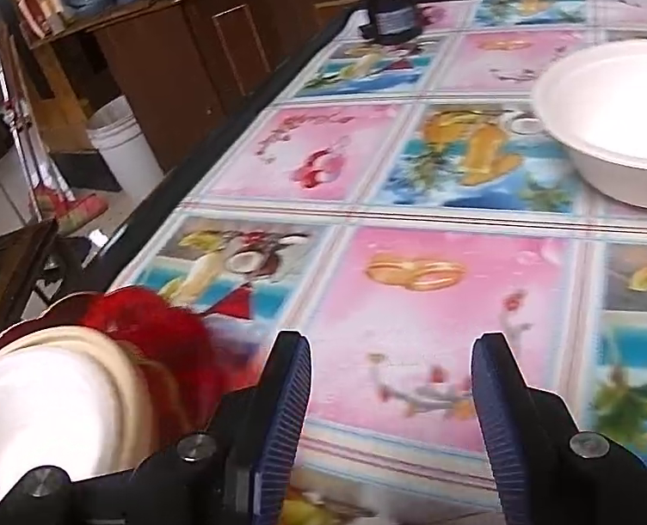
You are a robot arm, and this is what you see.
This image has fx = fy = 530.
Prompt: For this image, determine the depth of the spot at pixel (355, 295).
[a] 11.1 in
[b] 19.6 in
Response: a

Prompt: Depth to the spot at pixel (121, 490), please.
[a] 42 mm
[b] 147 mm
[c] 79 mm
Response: c

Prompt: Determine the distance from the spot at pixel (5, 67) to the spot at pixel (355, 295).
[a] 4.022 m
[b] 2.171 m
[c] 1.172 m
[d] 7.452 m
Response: b

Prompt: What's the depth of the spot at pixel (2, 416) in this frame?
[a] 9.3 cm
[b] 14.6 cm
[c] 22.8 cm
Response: c

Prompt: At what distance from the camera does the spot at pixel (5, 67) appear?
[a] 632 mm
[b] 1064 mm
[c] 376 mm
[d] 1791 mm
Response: d

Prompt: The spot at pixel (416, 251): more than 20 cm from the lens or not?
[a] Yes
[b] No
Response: a

